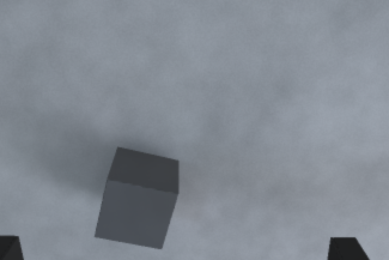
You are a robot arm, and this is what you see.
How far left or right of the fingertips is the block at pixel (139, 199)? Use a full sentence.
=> To line the gripper up with the block at pixel (139, 199), it needs to move 2.4 centimetres left.
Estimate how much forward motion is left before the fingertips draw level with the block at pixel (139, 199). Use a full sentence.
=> For the fingertips to be even with the block at pixel (139, 199), the arm must advance 7.0 centimetres.
